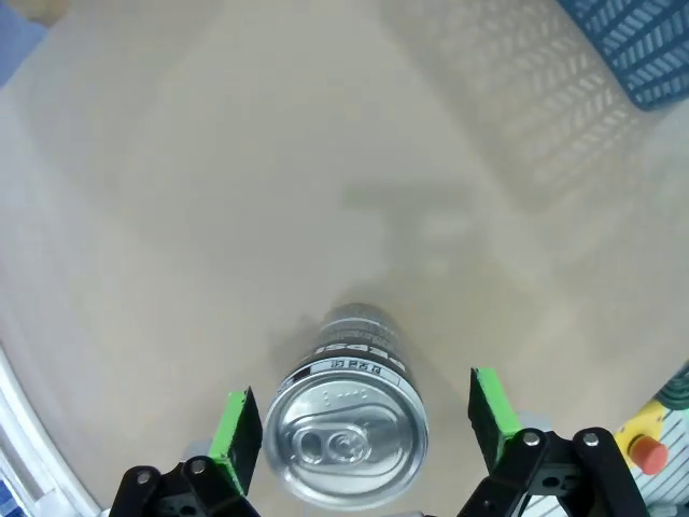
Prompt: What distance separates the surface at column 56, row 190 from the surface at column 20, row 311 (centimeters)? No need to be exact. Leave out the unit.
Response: 12

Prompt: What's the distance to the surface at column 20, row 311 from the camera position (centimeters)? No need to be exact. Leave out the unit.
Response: 26

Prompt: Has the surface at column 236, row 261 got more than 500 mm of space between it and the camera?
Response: No.

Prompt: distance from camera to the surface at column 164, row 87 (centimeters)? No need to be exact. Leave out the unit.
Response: 24

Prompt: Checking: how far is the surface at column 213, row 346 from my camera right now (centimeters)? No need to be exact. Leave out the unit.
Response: 26

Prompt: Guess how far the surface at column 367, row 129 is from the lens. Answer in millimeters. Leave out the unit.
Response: 243

